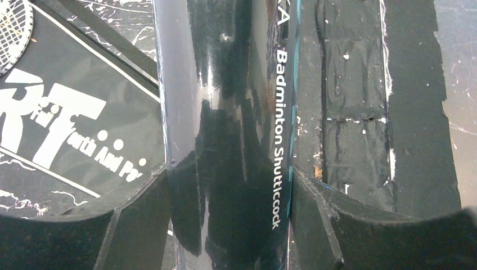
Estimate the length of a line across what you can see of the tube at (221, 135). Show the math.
Actual size ≈ 5.4 cm
Opposite edges: (164, 135), (292, 135)
Size in the image = 292 − 164 = 128 px
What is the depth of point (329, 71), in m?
0.28
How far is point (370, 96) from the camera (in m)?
0.26
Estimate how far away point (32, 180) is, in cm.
30.7
